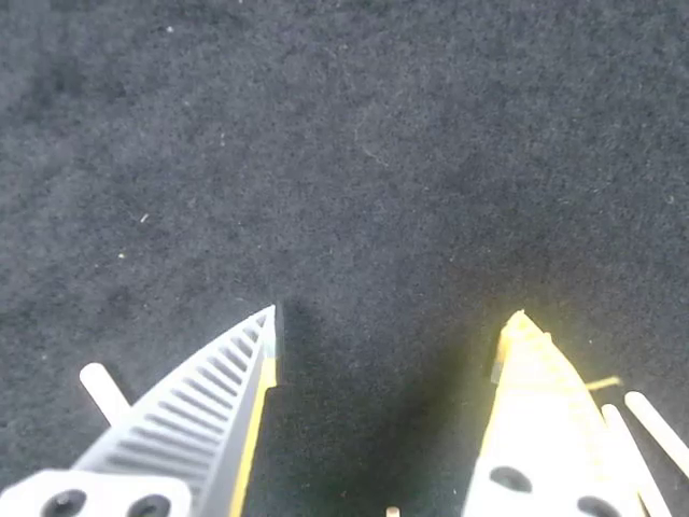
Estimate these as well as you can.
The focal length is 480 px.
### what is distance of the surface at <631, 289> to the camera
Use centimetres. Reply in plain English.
The camera sees the surface at <631, 289> at a depth of 16.1 cm.

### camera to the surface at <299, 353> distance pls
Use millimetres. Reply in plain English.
Along the camera's viewing axis, the surface at <299, 353> is 144 mm out.

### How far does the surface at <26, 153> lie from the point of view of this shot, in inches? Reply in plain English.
The range from the camera to the surface at <26, 153> is 4.9 in.

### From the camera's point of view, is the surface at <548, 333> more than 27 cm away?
No

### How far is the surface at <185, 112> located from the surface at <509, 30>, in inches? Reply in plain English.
As the crow flies, the surface at <185, 112> to the surface at <509, 30> is 3.8 in.

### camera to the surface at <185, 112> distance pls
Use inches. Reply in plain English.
The distance from the camera to the surface at <185, 112> is 5.1 in.

